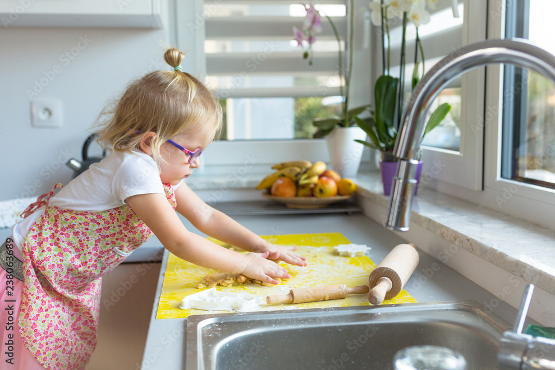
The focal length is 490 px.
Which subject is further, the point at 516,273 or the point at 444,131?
the point at 444,131

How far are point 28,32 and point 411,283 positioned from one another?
149 cm

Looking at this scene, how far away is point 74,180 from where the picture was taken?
3.30 feet

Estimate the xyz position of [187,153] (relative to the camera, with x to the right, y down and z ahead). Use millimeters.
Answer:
(-180, -62, 976)

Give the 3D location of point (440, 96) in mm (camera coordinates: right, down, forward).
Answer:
(468, -254, 1406)

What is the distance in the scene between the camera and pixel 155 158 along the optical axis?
3.14 ft

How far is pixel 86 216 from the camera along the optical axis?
982 millimetres

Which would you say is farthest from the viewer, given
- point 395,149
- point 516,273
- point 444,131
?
point 444,131

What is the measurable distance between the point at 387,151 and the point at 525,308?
2.94ft

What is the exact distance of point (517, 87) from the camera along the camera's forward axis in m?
1.06

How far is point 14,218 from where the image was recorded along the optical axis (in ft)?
4.57

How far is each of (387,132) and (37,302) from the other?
1015 millimetres

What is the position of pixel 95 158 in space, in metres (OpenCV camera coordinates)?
(-0.57, -0.08, 1.52)

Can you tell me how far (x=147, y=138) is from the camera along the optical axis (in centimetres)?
96

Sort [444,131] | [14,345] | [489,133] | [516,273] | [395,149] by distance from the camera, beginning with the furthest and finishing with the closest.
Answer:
[444,131], [489,133], [14,345], [516,273], [395,149]

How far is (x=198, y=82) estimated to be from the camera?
40.2 inches

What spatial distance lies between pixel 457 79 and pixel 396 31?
498 mm

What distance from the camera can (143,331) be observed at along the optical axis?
3.98 ft

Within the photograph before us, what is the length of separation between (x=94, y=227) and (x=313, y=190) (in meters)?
0.74

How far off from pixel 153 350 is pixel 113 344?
25.5 inches

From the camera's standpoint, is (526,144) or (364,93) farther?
(364,93)

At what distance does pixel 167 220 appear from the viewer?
2.98ft

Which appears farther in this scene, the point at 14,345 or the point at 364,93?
the point at 364,93
